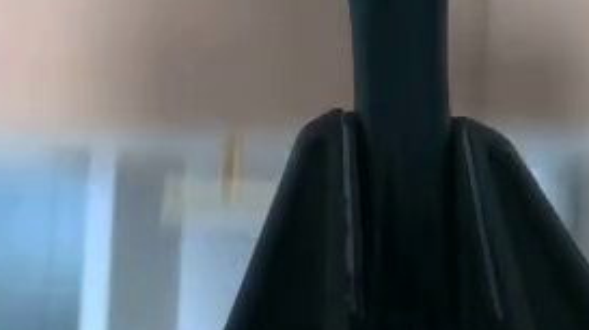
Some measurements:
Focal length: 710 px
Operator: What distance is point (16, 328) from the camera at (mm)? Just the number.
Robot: 960
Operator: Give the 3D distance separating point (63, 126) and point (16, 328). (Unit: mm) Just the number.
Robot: 872
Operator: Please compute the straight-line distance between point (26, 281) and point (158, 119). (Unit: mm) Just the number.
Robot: 860
